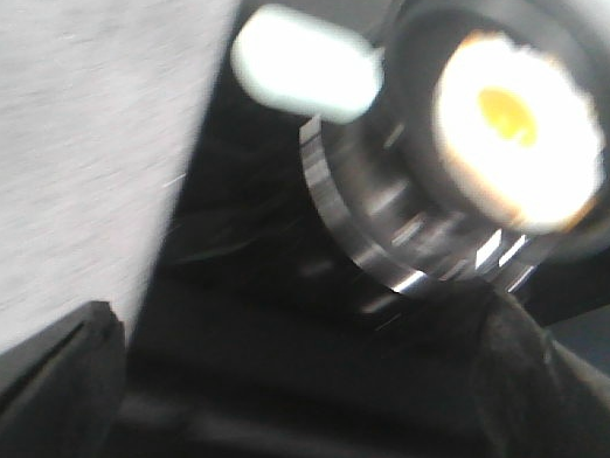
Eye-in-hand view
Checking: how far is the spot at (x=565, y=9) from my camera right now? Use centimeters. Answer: Approximately 33.0 cm.
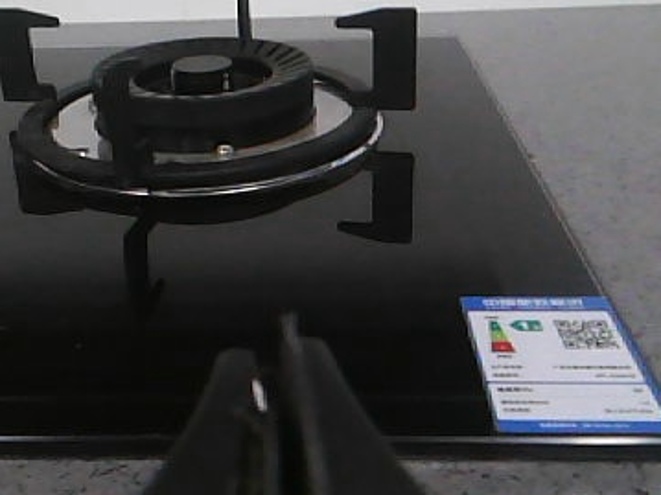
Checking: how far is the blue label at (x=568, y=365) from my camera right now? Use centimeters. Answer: Approximately 27.2 cm.
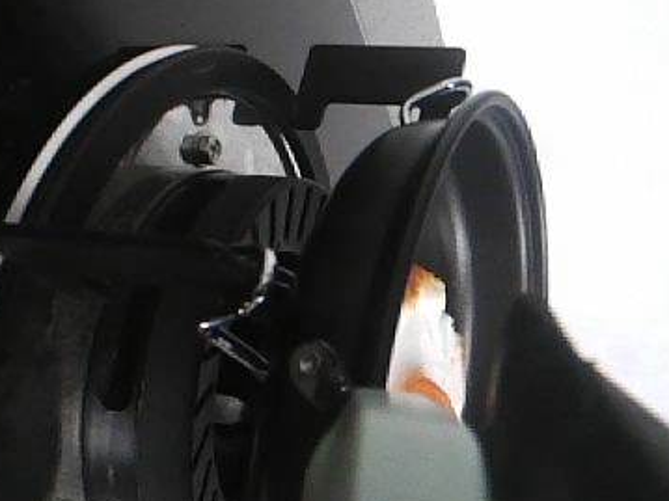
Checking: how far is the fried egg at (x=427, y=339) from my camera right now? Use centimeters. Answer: Approximately 23.8 cm.
